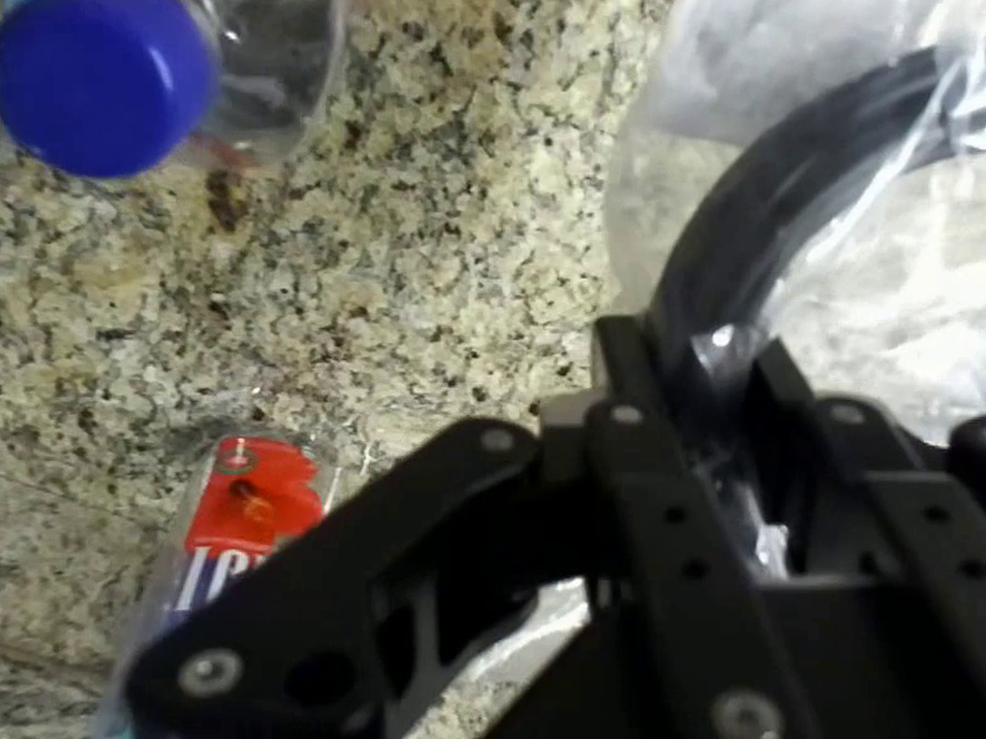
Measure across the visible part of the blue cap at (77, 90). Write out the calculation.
Physical size ≈ 3.4 cm
Opposite edges: (10, 134), (194, 15)
Size in pixels = √((194 - 10)² + (134 - 15)²) = 219 px
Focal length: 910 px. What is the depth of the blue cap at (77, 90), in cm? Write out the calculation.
Depth = focal length · physical size / size in pixels = 910 · 3.4 / 219 = 14.1 cm
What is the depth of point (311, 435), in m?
0.395
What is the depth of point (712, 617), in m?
0.081
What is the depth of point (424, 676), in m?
0.107
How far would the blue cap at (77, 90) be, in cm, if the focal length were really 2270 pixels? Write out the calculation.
Depth = focal length · physical size / size in pixels = 2270 · 3.4 / 219 = 35.2 cm
